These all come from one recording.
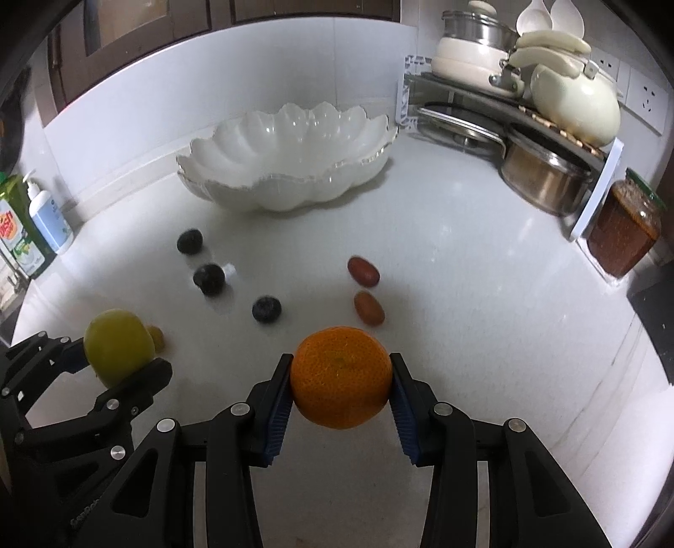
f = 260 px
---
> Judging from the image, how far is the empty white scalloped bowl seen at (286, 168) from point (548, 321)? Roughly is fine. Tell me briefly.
Somewhere around 0.37 m.
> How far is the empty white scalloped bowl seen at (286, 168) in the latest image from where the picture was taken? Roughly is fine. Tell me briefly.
It's 0.33 m away.
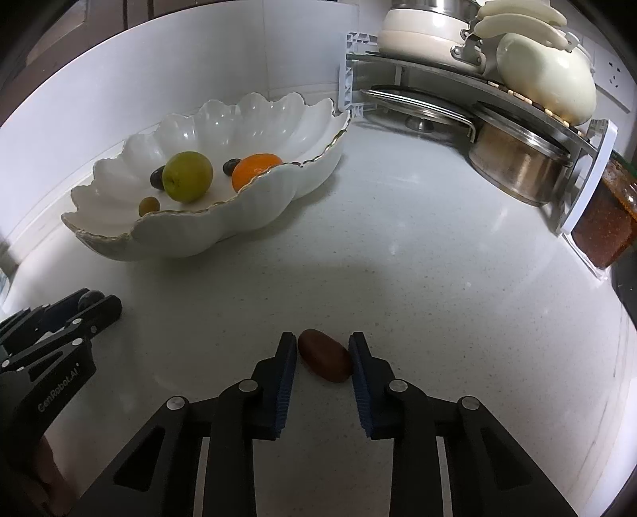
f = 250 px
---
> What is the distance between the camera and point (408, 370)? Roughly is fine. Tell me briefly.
It's about 0.12 m away.
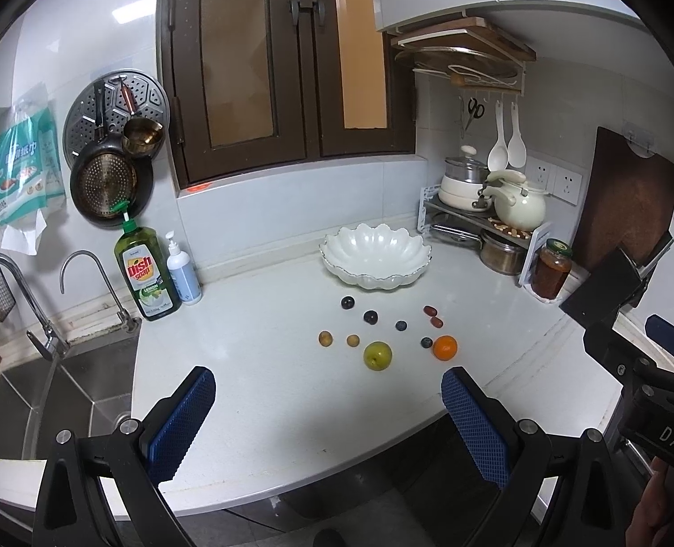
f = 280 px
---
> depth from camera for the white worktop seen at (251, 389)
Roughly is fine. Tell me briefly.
That's 0.42 m.
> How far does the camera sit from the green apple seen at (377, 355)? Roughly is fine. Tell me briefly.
0.43 m or so.
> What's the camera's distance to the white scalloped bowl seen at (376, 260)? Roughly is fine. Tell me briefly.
It's roughly 0.75 m from the lens.
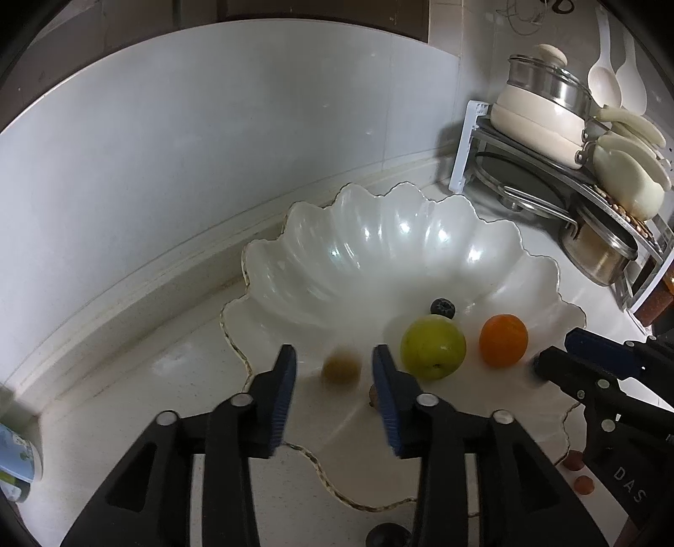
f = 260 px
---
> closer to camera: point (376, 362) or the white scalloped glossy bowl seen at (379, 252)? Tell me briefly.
Closer: point (376, 362)
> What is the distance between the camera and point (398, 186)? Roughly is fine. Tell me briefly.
Around 0.25 m.
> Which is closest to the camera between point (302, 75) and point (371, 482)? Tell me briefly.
Point (371, 482), I think.
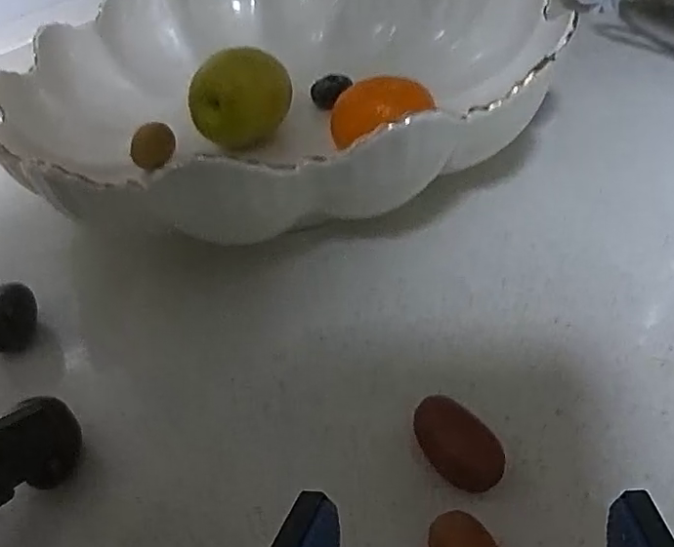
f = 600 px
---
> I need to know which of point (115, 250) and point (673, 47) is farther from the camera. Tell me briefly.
Point (673, 47), it's more distant.
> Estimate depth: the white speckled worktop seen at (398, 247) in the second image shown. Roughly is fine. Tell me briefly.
The depth is 0.18 m.
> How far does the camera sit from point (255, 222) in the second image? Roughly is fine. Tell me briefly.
0.15 m, roughly.
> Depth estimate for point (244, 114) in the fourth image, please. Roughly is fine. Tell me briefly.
Maybe 0.17 m.
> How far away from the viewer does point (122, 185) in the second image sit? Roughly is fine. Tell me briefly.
Around 0.20 m.
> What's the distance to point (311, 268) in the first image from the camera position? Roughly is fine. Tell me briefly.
It's roughly 0.22 m from the lens.
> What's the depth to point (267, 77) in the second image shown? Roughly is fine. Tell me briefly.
0.30 m from the camera.
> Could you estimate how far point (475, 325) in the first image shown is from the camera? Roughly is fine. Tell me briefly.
Roughly 0.19 m from the viewpoint.
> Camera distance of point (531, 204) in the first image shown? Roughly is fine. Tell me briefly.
0.30 m.
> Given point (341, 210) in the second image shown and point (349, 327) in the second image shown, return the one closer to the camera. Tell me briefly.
Point (349, 327) in the second image shown is nearer the lens.
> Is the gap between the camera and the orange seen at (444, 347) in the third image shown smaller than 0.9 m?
Yes.
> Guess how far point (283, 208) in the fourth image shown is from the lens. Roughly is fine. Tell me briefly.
About 0.26 m from the camera.
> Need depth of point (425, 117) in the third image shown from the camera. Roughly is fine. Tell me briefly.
It's about 0.79 m away.
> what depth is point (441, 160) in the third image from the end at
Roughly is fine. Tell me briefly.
Maybe 0.87 m.
